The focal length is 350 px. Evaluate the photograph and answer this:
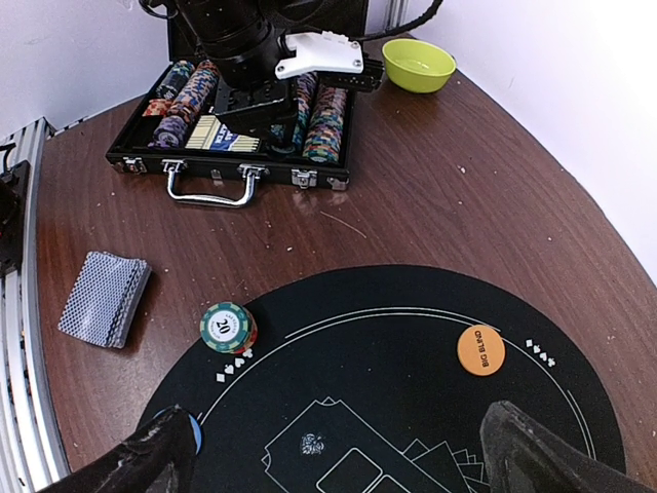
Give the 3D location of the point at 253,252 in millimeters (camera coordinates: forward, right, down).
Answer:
(336, -78, 8)

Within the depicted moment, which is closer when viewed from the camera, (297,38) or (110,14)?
(297,38)

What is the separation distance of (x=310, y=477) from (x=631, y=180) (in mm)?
511

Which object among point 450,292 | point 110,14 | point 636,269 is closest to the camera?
point 450,292

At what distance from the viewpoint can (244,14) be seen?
20.8 centimetres

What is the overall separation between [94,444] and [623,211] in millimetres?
675

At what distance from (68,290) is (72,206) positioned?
118mm

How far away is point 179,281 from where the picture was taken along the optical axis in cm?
31.5

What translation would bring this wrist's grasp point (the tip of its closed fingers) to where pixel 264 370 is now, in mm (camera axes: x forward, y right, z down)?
(184, -59, 51)

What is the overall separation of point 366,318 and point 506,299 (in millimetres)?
146

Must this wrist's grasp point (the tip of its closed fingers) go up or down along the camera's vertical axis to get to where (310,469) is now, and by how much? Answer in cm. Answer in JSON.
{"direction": "down", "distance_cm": 12.4}

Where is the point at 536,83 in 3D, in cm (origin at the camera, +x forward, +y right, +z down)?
(43.2, 31.0, -24.3)

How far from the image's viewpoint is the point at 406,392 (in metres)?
0.272

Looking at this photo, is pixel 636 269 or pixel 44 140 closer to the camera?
pixel 636 269

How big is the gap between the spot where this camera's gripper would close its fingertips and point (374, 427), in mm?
192

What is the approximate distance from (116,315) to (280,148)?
0.233m

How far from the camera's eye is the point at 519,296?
1.066ft

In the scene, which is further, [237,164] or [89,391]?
[237,164]

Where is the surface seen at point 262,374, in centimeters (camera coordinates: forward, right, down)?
(27.4, -5.9, 10.9)

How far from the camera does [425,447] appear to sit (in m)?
0.248

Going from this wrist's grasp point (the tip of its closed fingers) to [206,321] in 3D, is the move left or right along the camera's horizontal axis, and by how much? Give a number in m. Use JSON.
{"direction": "left", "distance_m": 0.103}

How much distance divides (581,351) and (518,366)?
8.8 cm

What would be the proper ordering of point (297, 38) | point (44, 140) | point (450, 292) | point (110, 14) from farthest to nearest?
point (44, 140) > point (110, 14) > point (450, 292) > point (297, 38)

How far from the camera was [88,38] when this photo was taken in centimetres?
39.4

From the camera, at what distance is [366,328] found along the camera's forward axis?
30.0 centimetres

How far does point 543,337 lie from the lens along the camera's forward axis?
299 mm

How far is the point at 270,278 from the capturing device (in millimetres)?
322
